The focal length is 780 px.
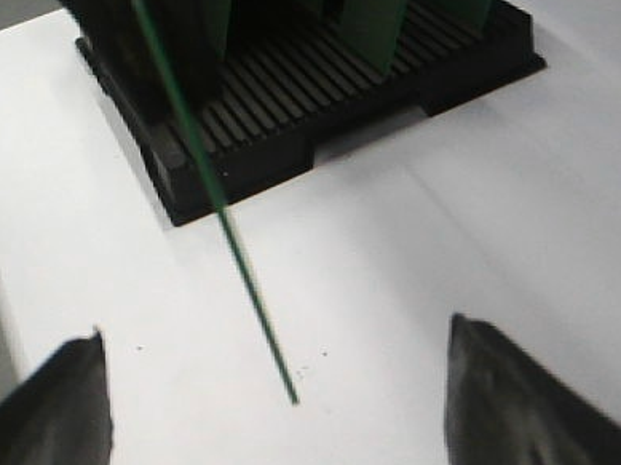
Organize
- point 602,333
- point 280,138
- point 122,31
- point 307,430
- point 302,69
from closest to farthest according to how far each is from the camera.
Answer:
point 122,31 → point 307,430 → point 602,333 → point 280,138 → point 302,69

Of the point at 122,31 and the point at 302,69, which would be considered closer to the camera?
the point at 122,31

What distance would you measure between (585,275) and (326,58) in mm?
202

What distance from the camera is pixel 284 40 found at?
1.698 feet

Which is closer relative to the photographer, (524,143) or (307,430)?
(307,430)

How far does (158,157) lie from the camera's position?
1.467ft

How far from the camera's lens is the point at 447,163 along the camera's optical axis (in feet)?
1.573

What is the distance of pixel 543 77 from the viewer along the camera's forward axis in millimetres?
522

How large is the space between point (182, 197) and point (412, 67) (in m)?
0.163

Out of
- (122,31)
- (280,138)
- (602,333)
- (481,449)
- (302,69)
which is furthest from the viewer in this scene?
(302,69)

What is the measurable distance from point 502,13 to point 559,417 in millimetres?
462

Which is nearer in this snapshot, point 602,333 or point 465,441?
point 465,441

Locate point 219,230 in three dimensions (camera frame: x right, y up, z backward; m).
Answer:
(-0.053, 0.001, -0.455)

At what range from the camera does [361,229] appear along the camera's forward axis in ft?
1.479

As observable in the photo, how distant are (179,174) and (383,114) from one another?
5.30 inches

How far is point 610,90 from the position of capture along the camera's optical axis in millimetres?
511

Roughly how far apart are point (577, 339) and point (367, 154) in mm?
162

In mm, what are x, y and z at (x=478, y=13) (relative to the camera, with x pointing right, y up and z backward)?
(106, 139, -500)

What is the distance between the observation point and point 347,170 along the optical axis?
479 millimetres

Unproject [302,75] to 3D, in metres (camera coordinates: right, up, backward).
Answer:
(-0.005, 0.098, -0.488)

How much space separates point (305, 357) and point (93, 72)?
272 mm

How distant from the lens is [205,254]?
0.444 meters

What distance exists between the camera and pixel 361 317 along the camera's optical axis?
1.361 ft
